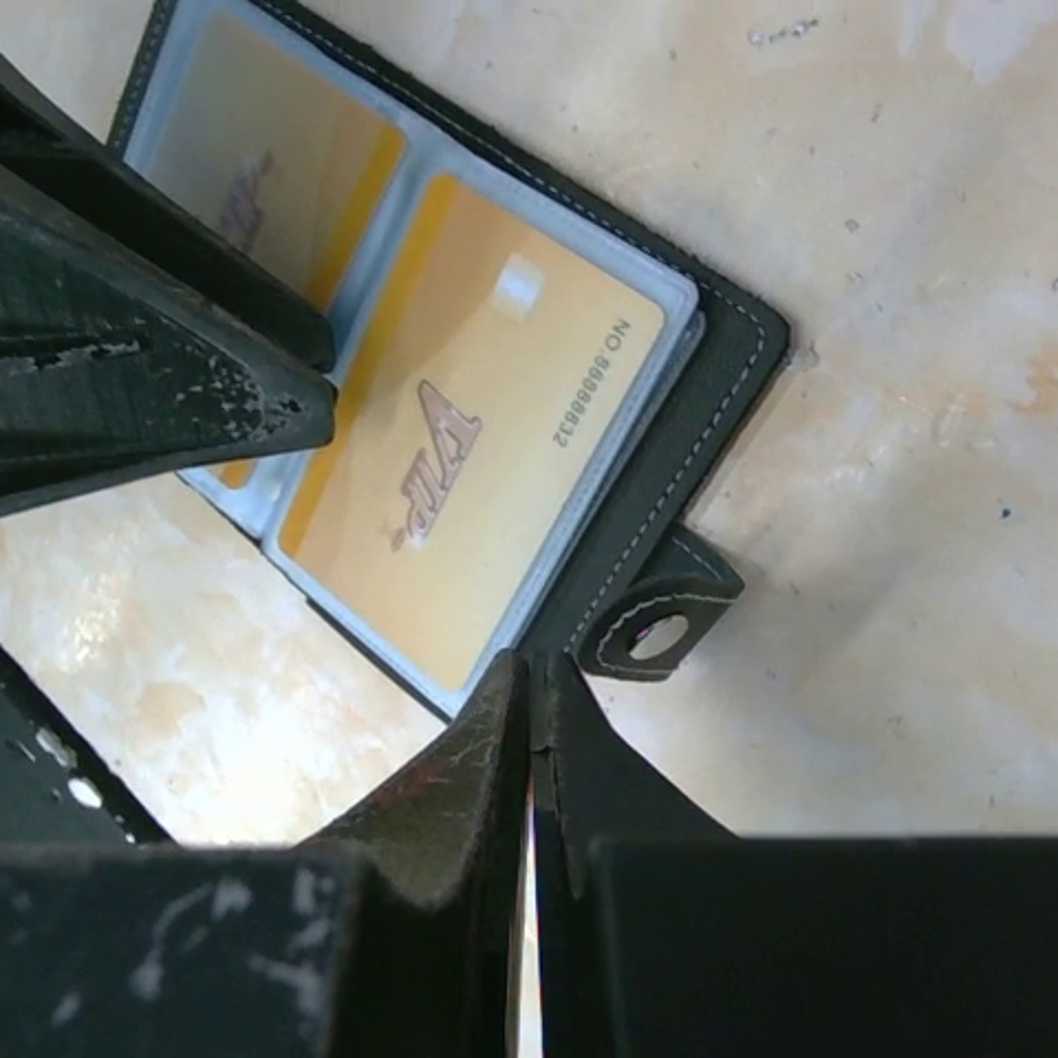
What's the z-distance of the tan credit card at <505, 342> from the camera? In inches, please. 7.0 in
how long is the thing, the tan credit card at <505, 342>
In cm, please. 8.7 cm
